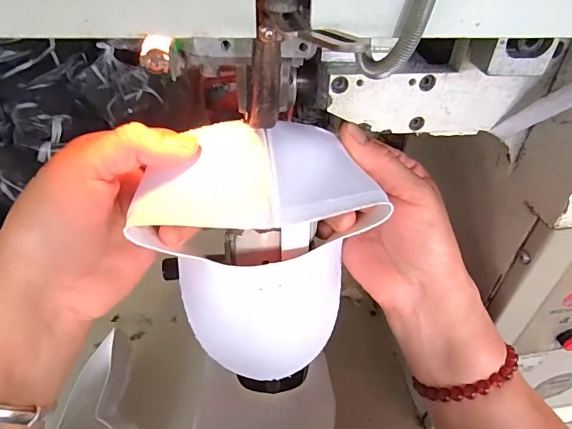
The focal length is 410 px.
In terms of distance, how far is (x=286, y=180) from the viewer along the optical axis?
0.201 meters

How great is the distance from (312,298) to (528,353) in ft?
0.627

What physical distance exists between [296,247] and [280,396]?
0.133 m

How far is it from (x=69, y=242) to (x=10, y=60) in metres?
1.472

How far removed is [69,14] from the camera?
11.5 centimetres

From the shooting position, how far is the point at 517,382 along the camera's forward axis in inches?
9.85

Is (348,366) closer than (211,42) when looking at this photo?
No

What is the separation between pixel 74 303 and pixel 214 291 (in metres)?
0.070

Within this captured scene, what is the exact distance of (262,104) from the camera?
17.8 centimetres

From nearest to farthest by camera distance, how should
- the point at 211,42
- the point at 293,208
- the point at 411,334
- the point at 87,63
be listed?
1. the point at 211,42
2. the point at 293,208
3. the point at 411,334
4. the point at 87,63

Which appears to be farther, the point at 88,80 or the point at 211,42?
the point at 88,80

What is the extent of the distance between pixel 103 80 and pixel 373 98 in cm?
147.7

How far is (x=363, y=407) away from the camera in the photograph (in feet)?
1.465

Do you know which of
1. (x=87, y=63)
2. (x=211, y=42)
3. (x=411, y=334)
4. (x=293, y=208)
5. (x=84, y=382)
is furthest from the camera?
(x=87, y=63)

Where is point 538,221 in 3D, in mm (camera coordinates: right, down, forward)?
(143, 4, 225)

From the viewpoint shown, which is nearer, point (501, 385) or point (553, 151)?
point (553, 151)

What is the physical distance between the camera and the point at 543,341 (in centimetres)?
30.6

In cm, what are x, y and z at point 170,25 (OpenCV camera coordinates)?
(-3.3, -5.4, 12.1)

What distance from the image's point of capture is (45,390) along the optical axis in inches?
8.24

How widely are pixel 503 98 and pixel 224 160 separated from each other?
0.149m

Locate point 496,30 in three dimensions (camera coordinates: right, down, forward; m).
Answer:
(0.071, -0.062, 0.134)

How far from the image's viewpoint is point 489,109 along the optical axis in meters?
0.214

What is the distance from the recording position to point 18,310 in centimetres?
19.5
